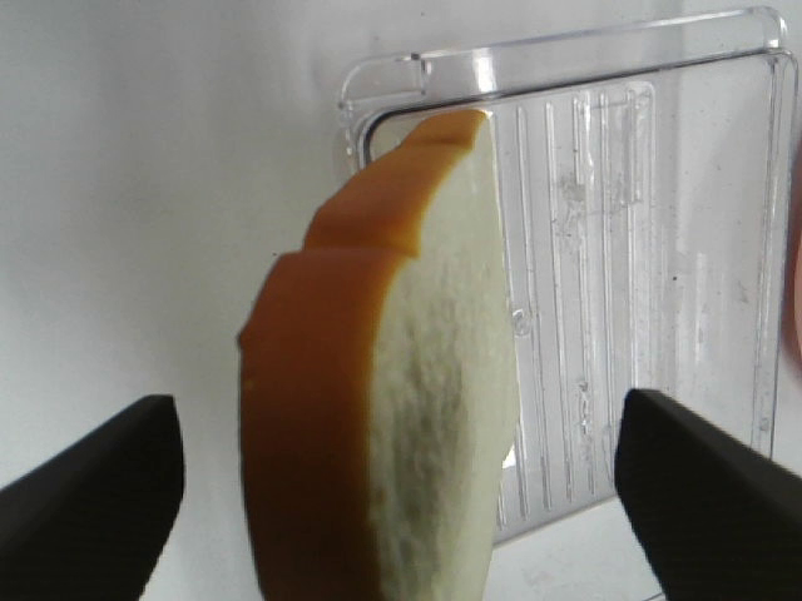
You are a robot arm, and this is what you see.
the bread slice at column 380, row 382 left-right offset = 3mm to the left
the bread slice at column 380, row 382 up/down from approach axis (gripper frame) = 29mm up
